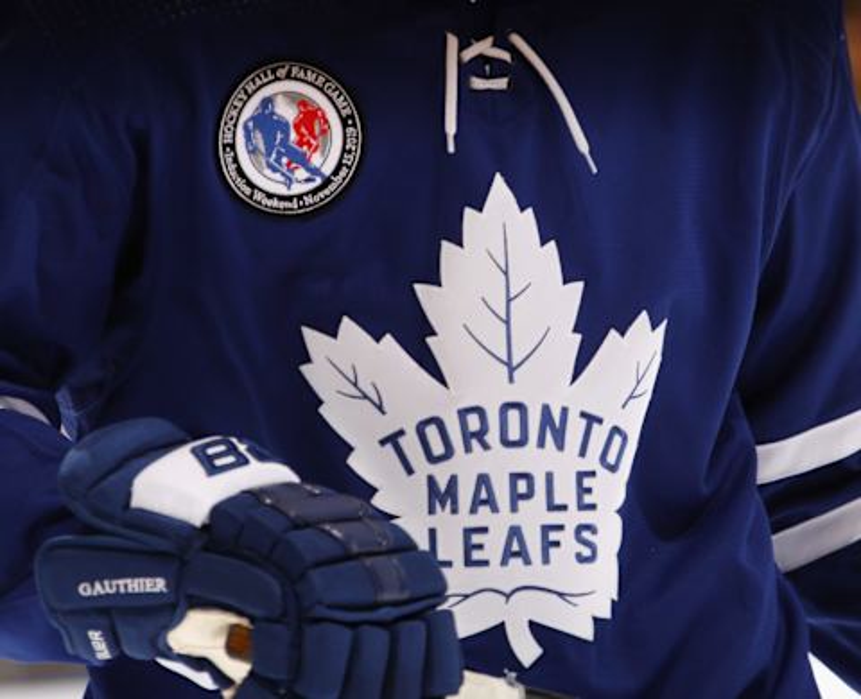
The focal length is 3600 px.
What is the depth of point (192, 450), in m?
1.871
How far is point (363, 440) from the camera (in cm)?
209.5
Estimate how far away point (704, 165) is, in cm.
214.0
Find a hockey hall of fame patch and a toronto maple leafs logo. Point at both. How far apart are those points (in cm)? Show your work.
Hockey hall of fame patch: at (289, 138), depth ≈ 206.6 cm
Toronto maple leafs logo: at (499, 431), depth ≈ 209.5 cm
Offset across the image ≈ 20.8 cm
Depth offset = 209.5 - 206.6 = 2.9 cm
Straight-line distance = sqrt(offset across the image^2 + depth offset^2) = sqrt(20.8^2 + 2.9^2) = 21.0 cm
